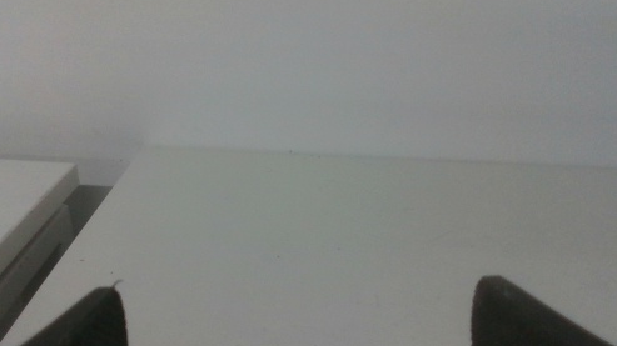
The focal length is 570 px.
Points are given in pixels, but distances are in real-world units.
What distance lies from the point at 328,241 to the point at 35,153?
1.276 feet

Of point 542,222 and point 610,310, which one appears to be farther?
point 542,222

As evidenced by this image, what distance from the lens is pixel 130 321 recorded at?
1.256 feet

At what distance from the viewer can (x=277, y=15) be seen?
58.0 cm

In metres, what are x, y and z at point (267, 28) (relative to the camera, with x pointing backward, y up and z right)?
(-0.585, 0.150, -0.043)

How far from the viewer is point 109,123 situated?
0.638 m

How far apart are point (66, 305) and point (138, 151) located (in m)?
0.286

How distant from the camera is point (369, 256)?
1.520 ft

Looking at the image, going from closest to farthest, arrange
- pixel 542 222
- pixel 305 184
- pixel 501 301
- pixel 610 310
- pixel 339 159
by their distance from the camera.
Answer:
1. pixel 501 301
2. pixel 610 310
3. pixel 542 222
4. pixel 305 184
5. pixel 339 159

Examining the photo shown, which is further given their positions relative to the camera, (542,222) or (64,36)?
(64,36)

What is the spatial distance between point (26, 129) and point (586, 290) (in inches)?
23.16

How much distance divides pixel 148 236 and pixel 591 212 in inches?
16.12

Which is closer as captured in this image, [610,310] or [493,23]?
[610,310]

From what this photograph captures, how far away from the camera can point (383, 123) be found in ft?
2.076

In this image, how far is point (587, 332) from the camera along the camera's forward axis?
0.091 m

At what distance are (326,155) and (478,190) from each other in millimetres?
171

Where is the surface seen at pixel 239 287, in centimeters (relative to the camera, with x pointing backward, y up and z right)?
(-42.0, -8.6, -5.1)

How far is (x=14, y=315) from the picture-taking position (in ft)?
1.495

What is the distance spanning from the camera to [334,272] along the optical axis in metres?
0.441

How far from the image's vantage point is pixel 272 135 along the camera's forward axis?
0.641 metres

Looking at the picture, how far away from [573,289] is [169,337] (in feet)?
0.985

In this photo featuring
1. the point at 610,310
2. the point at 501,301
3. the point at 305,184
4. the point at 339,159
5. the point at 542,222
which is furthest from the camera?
the point at 339,159

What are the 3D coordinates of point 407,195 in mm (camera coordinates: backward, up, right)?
(-566, -22, 98)
